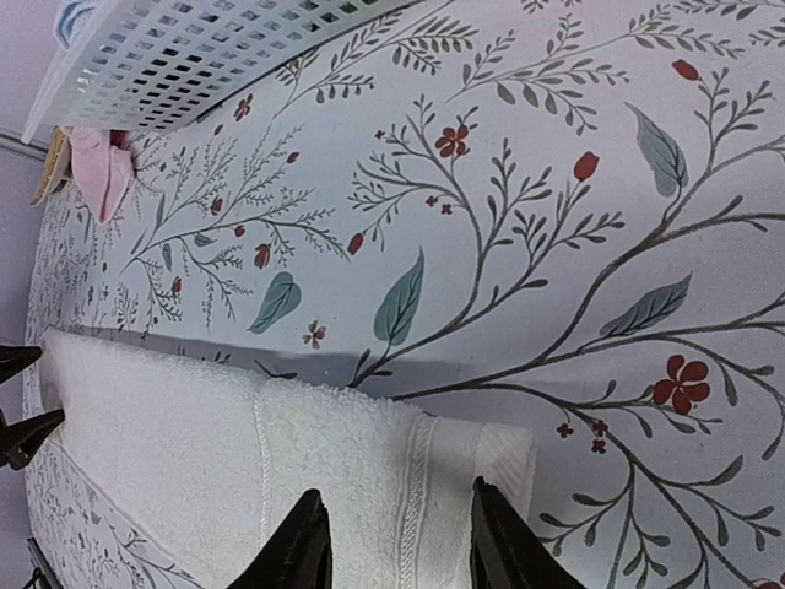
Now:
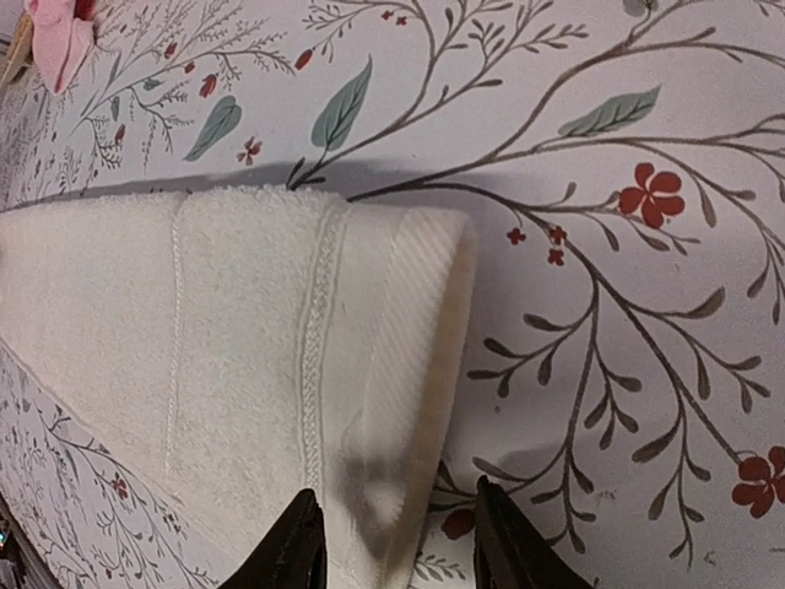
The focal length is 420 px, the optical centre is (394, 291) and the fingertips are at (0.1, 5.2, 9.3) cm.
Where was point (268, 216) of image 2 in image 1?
[353, 421]
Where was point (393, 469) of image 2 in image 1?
out of view
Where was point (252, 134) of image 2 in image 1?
[314, 317]
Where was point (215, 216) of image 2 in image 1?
[298, 409]
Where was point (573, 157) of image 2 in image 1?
[613, 356]
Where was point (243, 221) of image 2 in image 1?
[328, 419]
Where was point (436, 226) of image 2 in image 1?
[508, 447]
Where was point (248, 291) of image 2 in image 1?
[339, 481]
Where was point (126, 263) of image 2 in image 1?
[205, 424]
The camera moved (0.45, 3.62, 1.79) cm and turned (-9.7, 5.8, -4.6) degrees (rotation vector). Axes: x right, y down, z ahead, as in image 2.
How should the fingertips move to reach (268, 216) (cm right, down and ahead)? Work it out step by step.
Match in image 1: (353, 421)
Lens distortion: small
With the camera's turn undone = (353, 421) rotated by (9.7, -5.8, 4.6) degrees = (304, 342)
Shift in y = 342 − 216 = 126 px
Pixels from centre = 342 − 291 = 51 px
Depth = (focal length × move down − pixels from centre × move ahead) ÷ shift = (420 × 3.62 − 51 × 1.79) ÷ 126 = (1520.4 − 91.29) ÷ 126 = 1429.11 ÷ 126 = 11.3 cm
Right of the camera ≈ -3.6 cm
Down from the camera ≈ -2.1 cm
From the fingertips = (right, down, depth) − fingertips = (-3.6, -2.1, 11.3) − (0.1, 5.2, 9.3) = (-3.7, -7.3, 2.0) cm
Between the fingers? no
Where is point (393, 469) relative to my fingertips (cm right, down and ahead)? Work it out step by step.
Match in image 1: out of view, so can't triangulate
Estimated depth ≈ 9.4 cm
Right of the camera ≈ 0.0 cm
Down from the camera ≈ 4.3 cm
From the fingertips = (right, down, depth) − fingertips = (0.0, 4.3, 9.4) − (0.1, 5.2, 9.3) = (-0.1, -0.9, 0.1) cm
Between the fingers? maybe
